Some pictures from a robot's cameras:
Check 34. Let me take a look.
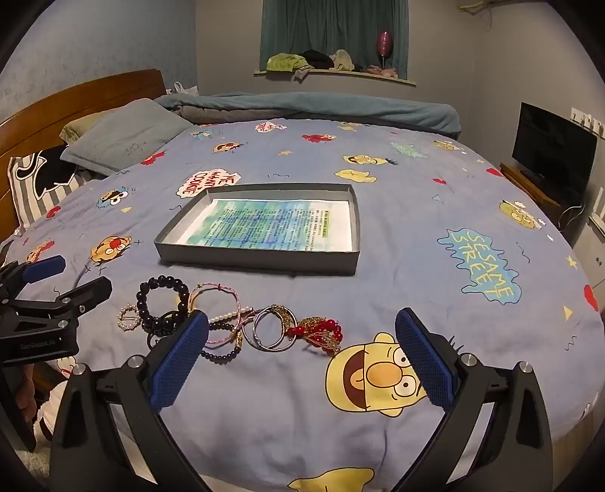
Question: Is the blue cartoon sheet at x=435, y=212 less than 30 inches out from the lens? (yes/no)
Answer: yes

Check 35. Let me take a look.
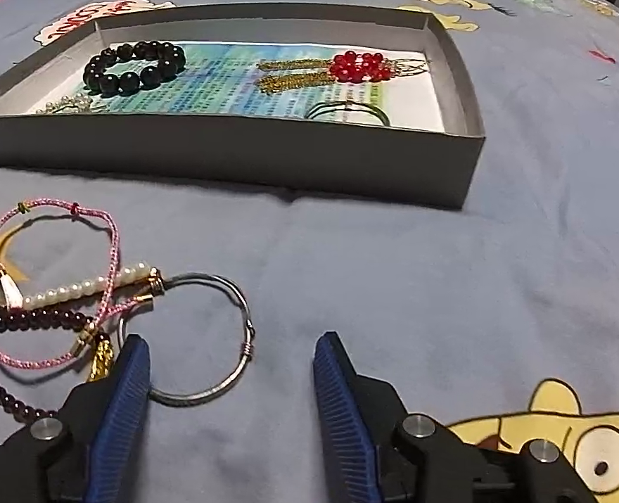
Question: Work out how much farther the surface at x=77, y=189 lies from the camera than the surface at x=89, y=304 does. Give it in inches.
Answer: 1.6 inches

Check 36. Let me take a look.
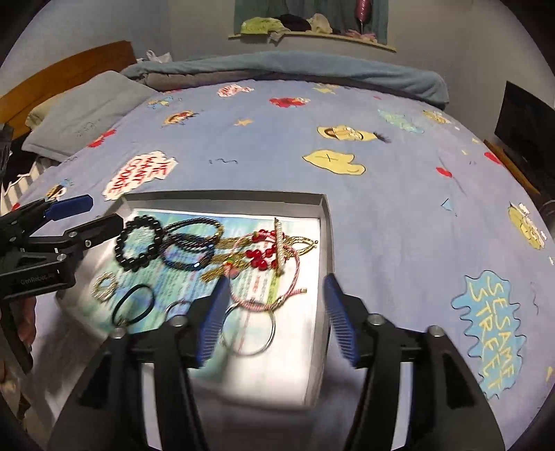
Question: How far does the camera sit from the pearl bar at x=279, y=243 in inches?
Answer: 8.2 inches

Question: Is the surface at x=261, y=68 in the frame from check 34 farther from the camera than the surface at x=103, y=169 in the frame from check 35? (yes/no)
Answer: yes

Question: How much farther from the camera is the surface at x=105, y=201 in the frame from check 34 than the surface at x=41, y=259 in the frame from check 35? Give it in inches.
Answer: 13.1 inches

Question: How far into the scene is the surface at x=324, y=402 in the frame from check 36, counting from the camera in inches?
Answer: 4.4 inches

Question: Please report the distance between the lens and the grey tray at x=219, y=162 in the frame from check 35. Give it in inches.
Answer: 7.2 inches

